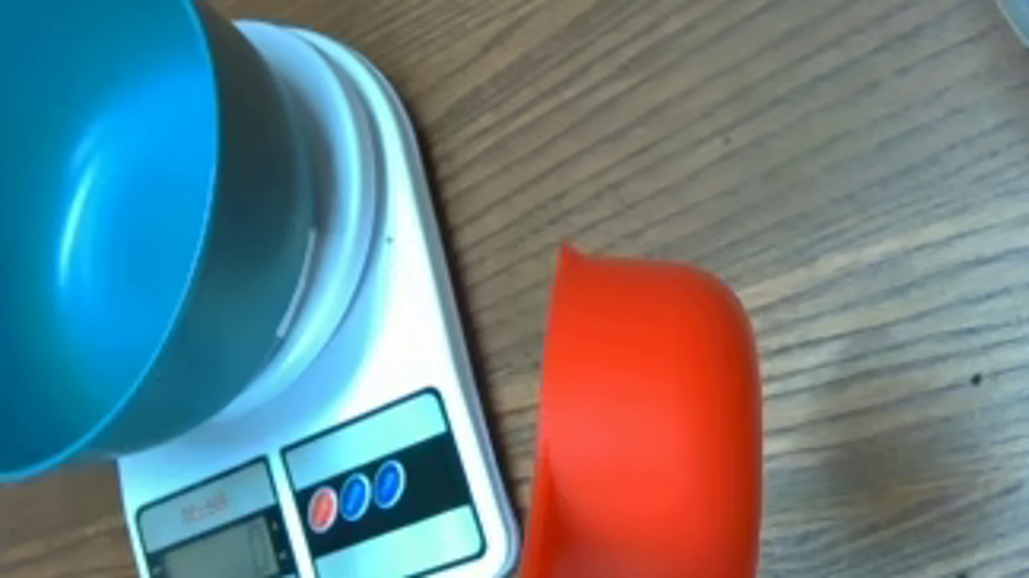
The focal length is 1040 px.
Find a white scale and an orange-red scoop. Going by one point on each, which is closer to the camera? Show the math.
White scale: at (319, 512), depth ≈ 34.3 cm
Orange-red scoop: at (643, 522), depth ≈ 12.9 cm
Comparison: 12.9 < 34.3
Closer to the camera: orange-red scoop
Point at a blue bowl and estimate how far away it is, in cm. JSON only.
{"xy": [84, 211], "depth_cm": 38.1}
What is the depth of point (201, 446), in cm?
36.7
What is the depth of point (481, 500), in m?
0.316
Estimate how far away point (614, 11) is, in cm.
33.9
